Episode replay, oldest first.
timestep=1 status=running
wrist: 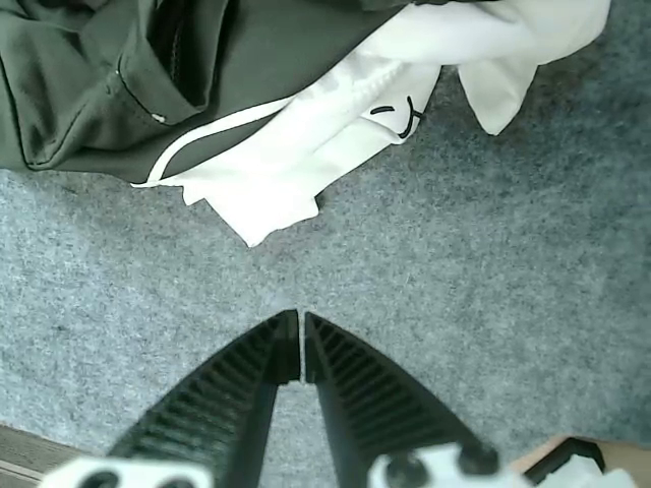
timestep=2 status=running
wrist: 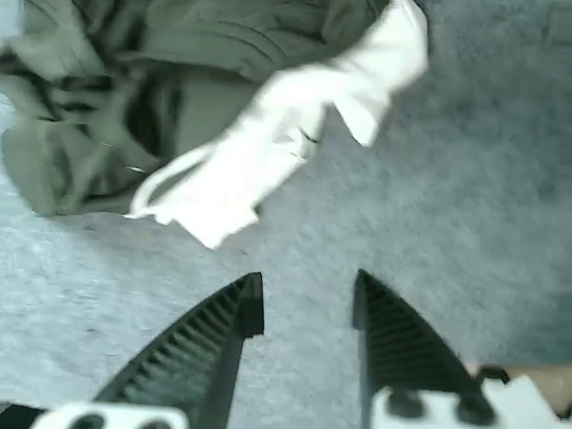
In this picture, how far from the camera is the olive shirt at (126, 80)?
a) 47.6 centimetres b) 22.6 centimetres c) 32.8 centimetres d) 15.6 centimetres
b
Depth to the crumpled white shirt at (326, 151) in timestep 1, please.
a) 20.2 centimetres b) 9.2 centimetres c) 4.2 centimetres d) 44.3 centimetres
a
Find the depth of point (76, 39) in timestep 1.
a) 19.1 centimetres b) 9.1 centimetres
a
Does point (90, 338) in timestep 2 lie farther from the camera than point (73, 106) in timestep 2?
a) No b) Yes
b
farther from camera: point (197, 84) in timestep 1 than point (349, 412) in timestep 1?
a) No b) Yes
b
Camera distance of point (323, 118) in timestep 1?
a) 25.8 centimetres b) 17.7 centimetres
b
